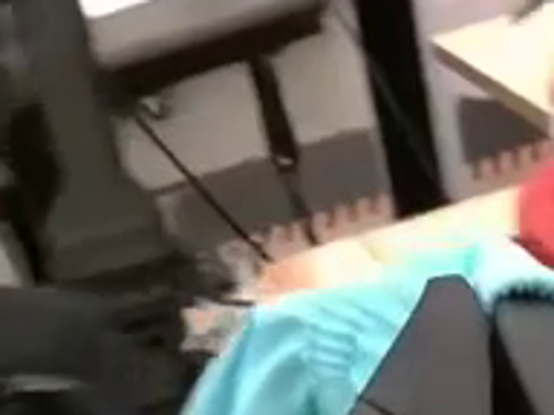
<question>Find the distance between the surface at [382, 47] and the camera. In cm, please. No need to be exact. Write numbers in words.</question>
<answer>One hundred seventy-five centimetres.</answer>
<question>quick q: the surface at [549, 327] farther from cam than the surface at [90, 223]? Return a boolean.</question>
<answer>False</answer>
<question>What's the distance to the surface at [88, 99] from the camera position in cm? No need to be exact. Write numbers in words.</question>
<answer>Sixty-one centimetres.</answer>
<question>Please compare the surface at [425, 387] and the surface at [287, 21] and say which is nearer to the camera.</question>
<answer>The surface at [425, 387].</answer>
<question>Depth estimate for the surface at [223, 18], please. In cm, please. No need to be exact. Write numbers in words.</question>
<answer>One hundred thirteen centimetres.</answer>
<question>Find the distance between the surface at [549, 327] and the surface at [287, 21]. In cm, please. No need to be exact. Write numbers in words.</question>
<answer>One hundred eleven centimetres.</answer>
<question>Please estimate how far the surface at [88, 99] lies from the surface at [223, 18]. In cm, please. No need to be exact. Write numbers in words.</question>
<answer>Fifty-four centimetres.</answer>
